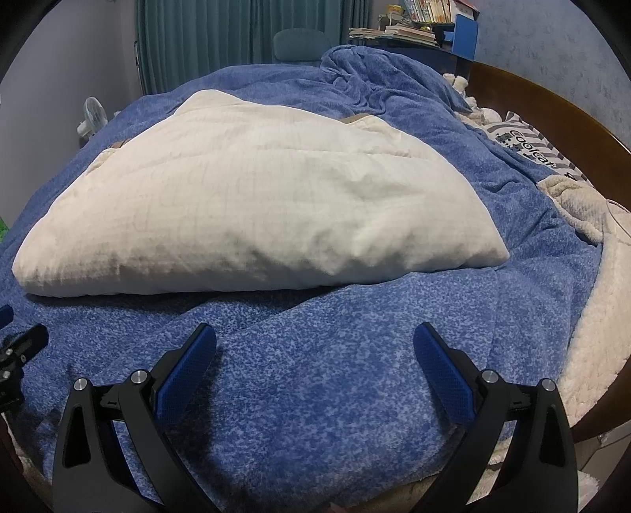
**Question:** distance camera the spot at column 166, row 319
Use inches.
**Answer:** 5.7 in.

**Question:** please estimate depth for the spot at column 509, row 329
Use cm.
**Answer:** 10.9 cm.

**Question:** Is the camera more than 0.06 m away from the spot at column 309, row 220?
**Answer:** Yes.

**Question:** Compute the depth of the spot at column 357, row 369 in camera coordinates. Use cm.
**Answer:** 9.4 cm.

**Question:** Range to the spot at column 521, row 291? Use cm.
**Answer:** 13.2 cm.

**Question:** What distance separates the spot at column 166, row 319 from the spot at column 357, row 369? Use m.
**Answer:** 0.135 m.

